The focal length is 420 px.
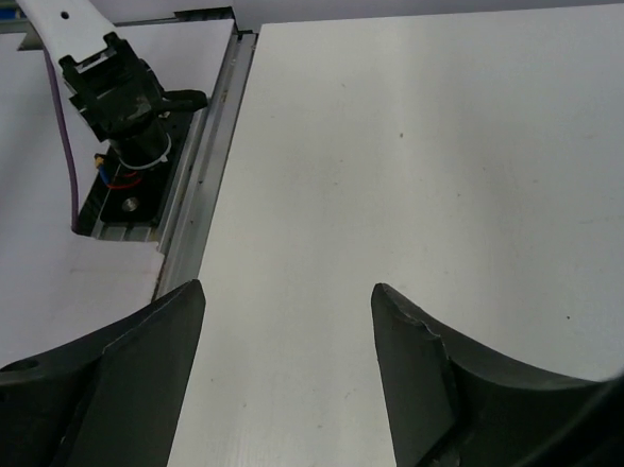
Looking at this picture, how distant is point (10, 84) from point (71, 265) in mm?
402

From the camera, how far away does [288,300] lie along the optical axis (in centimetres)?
39.7

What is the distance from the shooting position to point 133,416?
8.8cm

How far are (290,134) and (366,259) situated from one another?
7.89 inches

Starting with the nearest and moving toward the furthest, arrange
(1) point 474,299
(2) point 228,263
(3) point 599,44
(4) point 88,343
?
(4) point 88,343 < (1) point 474,299 < (2) point 228,263 < (3) point 599,44

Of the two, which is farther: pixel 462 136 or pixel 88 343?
pixel 462 136

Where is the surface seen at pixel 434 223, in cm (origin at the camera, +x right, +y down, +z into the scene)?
(12.5, -1.0, 42.8)

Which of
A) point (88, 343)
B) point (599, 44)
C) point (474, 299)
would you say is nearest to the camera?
point (88, 343)

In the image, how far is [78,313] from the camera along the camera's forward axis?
1.352ft

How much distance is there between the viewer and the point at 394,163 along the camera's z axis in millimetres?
477

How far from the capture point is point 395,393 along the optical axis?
11.4cm

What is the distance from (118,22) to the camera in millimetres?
709

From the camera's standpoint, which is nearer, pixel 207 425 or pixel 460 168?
pixel 207 425

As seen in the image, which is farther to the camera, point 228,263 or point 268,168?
point 268,168

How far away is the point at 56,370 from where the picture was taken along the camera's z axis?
2.68 inches

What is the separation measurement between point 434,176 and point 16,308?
0.467 metres

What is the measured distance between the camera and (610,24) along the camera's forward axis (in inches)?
22.49

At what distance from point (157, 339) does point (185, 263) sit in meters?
0.348

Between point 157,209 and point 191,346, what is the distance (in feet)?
1.198

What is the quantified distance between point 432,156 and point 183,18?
1.627ft

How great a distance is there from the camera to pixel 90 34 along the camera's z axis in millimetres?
386

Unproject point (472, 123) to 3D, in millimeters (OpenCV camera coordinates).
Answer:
(190, -130, 499)

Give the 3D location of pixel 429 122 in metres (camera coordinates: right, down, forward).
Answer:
(0.142, -0.133, 0.507)
